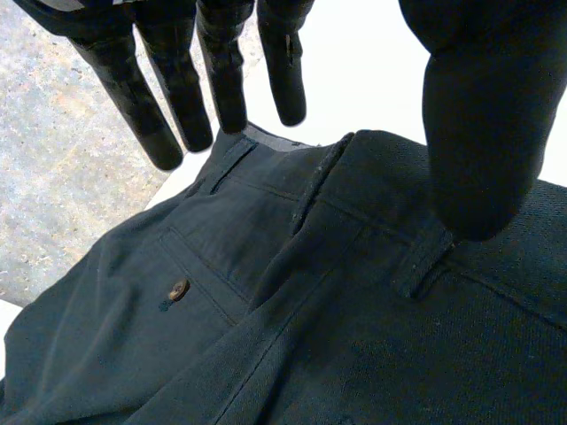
(1) Tell me the distance from the viewpoint to point (56, 57).
[a] 0.417 meters
[b] 0.216 meters
[c] 0.112 meters
Solution: a
(2) Range to point (5, 148)?
[a] 0.611 meters
[b] 0.411 meters
Solution: b
(3) Estimate the camera's range to point (134, 197).
[a] 2.280 meters
[b] 1.370 meters
[c] 0.494 meters
[d] 0.823 meters
Solution: c
(4) How far away does point (45, 126) sit from the point where this was shot?
[a] 0.201 meters
[b] 0.425 meters
[c] 1.898 meters
[d] 0.898 meters
Solution: b
(5) I'm checking: point (85, 224) further than 1 meter from the camera?
[a] No
[b] Yes
Solution: a
(6) In this picture, how far from the camera is point (246, 40)?
[a] 1.270 meters
[b] 1.977 meters
[c] 0.815 meters
[d] 0.524 meters
Solution: d
(7) Estimate how far from the lens point (73, 214) is.
[a] 0.208 meters
[b] 0.460 meters
[c] 0.140 meters
[d] 0.310 meters
Solution: b
